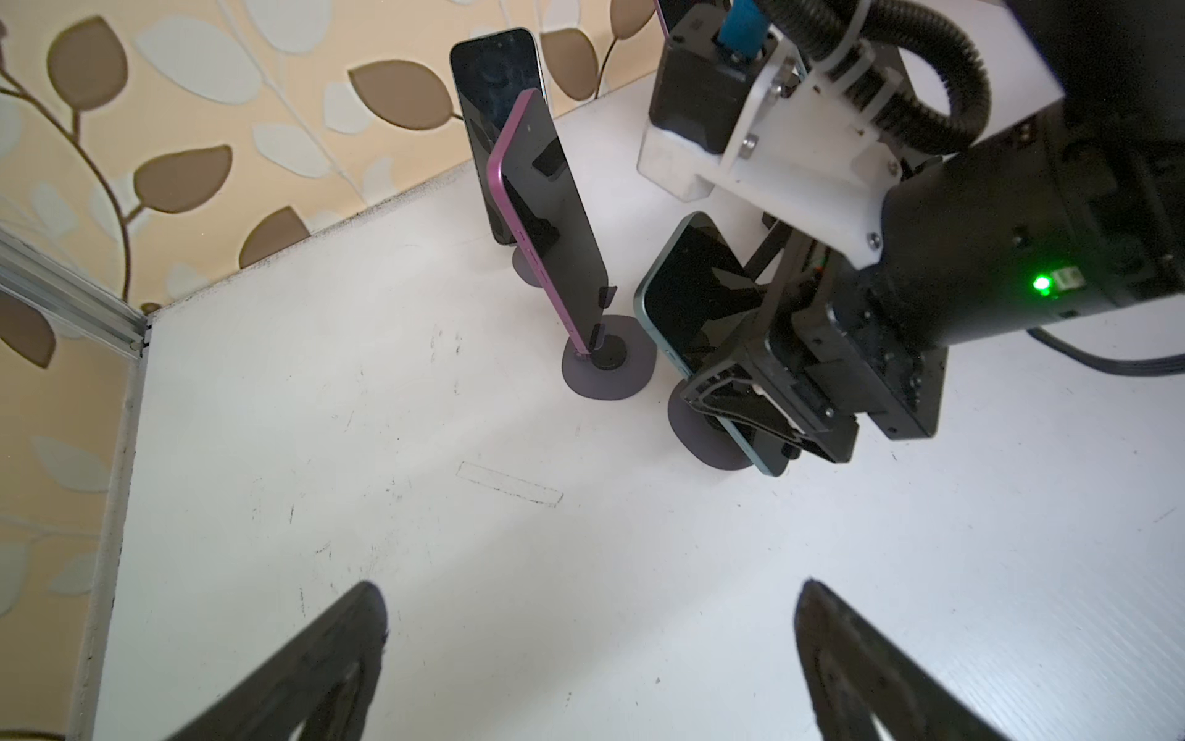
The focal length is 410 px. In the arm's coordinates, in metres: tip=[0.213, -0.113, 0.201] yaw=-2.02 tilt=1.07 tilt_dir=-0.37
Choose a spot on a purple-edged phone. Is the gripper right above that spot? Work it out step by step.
Purple-edged phone: at (532, 186)
Going straight down, the gripper lands at: (634, 645)
Gap right in the image ~ -0.031 m
Gap up in the image ~ 0.184 m
Image right, in the arm's axes = (cos(yaw), sin(yaw)) = (cos(-2.02), sin(-2.02)) = (-0.434, -0.901)
Image up, in the arm's axes = (-sin(yaw), cos(yaw)) = (0.901, -0.434)
Move = gap right * image right + gap up * image up = -0.031 * (-0.434, -0.901) + 0.184 * (0.901, -0.434) = (0.179, -0.052) m
Target = tip + move = (0.213, -0.113) + (0.179, -0.052) = (0.392, -0.165) m
Distance to move = sqrt(0.179**2 + (-0.052)**2) = 0.186 m
Lined up (within 0.02 m)? 0.186 >= 0.02, so no
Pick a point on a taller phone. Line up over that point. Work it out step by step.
Taller phone: at (495, 63)
Going straight down, the gripper lands at: (634, 645)
Gap right in the image ~ -0.077 m
Gap up in the image ~ 0.366 m
Image right, in the arm's axes = (cos(yaw), sin(yaw)) = (cos(-2.02), sin(-2.02)) = (-0.434, -0.901)
Image up, in the arm's axes = (-sin(yaw), cos(yaw)) = (0.901, -0.434)
Move = gap right * image right + gap up * image up = -0.077 * (-0.434, -0.901) + 0.366 * (0.901, -0.434) = (0.363, -0.089) m
Target = tip + move = (0.213, -0.113) + (0.363, -0.089) = (0.576, -0.202) m
Distance to move = sqrt(0.363**2 + (-0.089)**2) = 0.374 m
Lined up to begin with (within 0.02 m)? 0.374 >= 0.02, so no
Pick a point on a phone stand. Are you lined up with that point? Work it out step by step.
Phone stand: at (607, 374)
Going straight down, the gripper lands at: (634, 645)
Gap right in the image ~ -0.011 m
Gap up in the image ~ 0.184 m
Image right, in the arm's axes = (cos(yaw), sin(yaw)) = (cos(-2.02), sin(-2.02)) = (-0.434, -0.901)
Image up, in the arm's axes = (-sin(yaw), cos(yaw)) = (0.901, -0.434)
Move = gap right * image right + gap up * image up = -0.011 * (-0.434, -0.901) + 0.184 * (0.901, -0.434) = (0.171, -0.070) m
Target = tip + move = (0.213, -0.113) + (0.171, -0.070) = (0.384, -0.183) m
Distance to move = sqrt(0.171**2 + (-0.070)**2) = 0.185 m
Lined up (within 0.02 m)? 0.185 >= 0.02, so no
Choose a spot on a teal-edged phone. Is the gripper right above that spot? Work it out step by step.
Teal-edged phone: at (697, 289)
Going straight down, the gripper lands at: (634, 645)
Gap right in the image ~ 0.050 m
Gap up in the image ~ 0.142 m
Image right, in the arm's axes = (cos(yaw), sin(yaw)) = (cos(-2.02), sin(-2.02)) = (-0.434, -0.901)
Image up, in the arm's axes = (-sin(yaw), cos(yaw)) = (0.901, -0.434)
Move = gap right * image right + gap up * image up = 0.050 * (-0.434, -0.901) + 0.142 * (0.901, -0.434) = (0.106, -0.107) m
Target = tip + move = (0.213, -0.113) + (0.106, -0.107) = (0.319, -0.220) m
Distance to move = sqrt(0.106**2 + (-0.107)**2) = 0.151 m
Lined up (within 0.02 m)? 0.151 >= 0.02, so no
